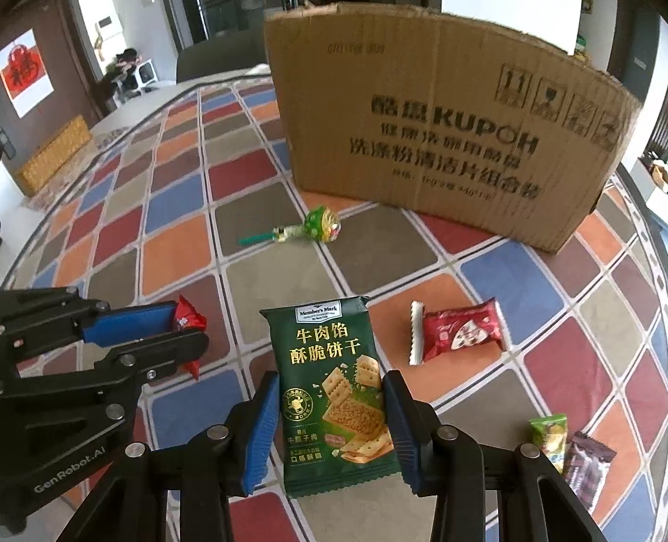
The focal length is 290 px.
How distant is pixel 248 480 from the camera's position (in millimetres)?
58

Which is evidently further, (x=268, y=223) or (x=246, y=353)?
(x=268, y=223)

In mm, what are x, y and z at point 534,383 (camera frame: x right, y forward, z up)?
(122, 134, -64)

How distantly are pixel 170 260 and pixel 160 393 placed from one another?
111mm

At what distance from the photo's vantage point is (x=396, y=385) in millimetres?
96

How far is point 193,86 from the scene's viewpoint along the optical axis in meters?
0.591

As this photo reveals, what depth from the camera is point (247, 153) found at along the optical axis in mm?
297

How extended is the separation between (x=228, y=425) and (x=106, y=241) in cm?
28.5

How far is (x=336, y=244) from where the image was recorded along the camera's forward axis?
205 mm

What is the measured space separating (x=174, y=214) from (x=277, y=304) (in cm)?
15.8

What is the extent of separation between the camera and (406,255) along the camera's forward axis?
19.5cm

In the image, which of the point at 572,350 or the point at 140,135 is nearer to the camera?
the point at 572,350

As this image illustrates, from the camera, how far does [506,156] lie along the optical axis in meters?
0.145

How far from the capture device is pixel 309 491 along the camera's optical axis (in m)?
0.087

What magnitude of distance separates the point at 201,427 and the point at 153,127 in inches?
21.65

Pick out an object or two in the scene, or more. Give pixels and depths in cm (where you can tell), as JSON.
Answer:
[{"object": "brown cardboard box", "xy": [444, 122], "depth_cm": 14.5}, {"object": "dark green cracker packet", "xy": [334, 392], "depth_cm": 10.4}, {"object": "green lollipop", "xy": [313, 228], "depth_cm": 19.2}, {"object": "dark brown packet", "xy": [588, 462]}, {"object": "red-wrapped snack", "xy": [456, 330], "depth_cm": 14.1}, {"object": "small green packet", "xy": [548, 433], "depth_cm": 10.3}]

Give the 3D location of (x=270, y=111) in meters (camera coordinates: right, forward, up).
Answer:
(-0.091, 0.371, 0.235)
